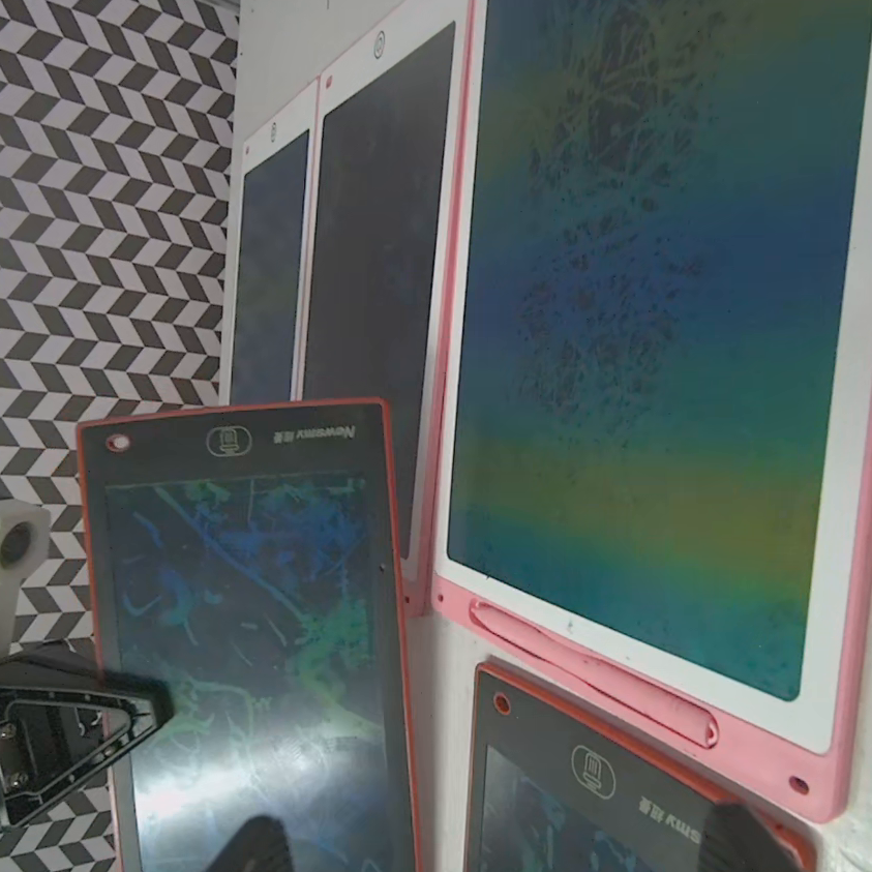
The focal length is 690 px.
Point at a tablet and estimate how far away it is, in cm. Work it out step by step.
Location: (238, 504)
Endpoints: (159, 680), (406, 660)
Apparent span = √((406 - 159)² + (680 - 660)²) = 248 px
Physical span ≈ 11.7 cm
Distance = focal length × physical span / apparent span = 690 × 11.7 / 248 = 32.6 cm
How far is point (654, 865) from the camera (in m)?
0.198
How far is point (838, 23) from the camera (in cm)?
16.5
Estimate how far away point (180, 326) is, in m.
0.702
